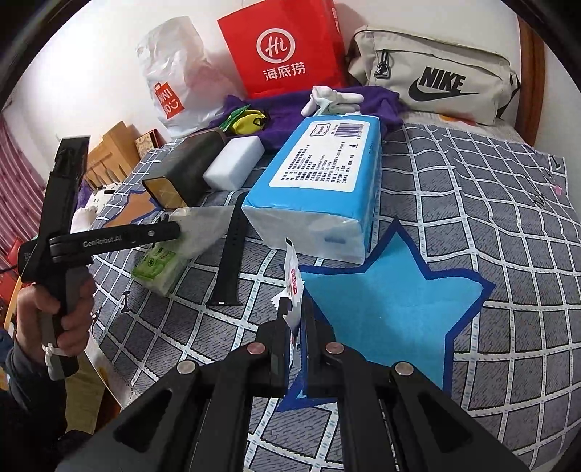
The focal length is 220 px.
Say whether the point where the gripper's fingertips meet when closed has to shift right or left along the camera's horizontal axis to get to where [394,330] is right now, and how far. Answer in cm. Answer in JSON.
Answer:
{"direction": "right", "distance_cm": 6.3}

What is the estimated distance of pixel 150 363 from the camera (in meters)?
0.15

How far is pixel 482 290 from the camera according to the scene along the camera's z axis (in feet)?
0.38

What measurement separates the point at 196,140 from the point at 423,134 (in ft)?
1.09

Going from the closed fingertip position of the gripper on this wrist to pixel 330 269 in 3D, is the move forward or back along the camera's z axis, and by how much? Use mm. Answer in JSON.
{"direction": "forward", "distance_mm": 44}

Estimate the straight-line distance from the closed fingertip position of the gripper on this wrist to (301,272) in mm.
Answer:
50

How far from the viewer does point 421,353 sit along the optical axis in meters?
0.11

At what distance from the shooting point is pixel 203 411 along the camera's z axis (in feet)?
0.17

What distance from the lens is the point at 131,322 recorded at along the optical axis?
18.6 centimetres

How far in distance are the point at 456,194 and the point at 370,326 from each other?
0.507 feet

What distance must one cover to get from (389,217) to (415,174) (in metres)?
0.07

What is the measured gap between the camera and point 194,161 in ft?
0.84

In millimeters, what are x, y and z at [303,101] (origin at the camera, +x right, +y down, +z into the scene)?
(18, -305, 398)

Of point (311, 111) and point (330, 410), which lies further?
point (311, 111)

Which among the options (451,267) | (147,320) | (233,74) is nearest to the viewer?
(451,267)

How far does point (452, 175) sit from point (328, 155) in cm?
14.3

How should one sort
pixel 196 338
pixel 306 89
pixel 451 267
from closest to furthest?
pixel 451 267
pixel 196 338
pixel 306 89

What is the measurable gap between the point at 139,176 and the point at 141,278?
0.40 metres

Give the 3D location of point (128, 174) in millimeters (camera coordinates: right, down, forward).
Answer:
(-829, -363, 836)

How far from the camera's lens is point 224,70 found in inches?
17.20

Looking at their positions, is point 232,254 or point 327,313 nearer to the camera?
point 327,313

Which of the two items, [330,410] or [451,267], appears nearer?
[330,410]

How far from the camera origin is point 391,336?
0.13 meters

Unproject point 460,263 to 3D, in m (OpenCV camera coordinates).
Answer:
(0.124, 0.012, 0.135)

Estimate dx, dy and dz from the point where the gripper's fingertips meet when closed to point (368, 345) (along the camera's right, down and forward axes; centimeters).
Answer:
(4.5, 2.6, -0.1)

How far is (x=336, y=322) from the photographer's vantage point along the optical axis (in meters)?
0.14

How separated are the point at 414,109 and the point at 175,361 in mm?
522
